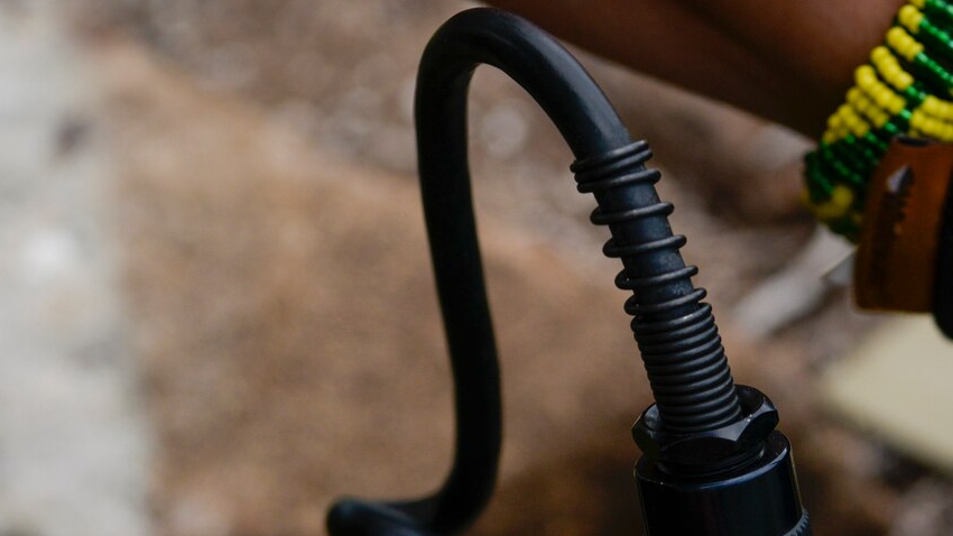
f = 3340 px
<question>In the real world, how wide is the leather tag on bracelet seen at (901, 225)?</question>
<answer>1 cm</answer>
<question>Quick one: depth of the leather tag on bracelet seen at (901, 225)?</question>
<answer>46 cm</answer>
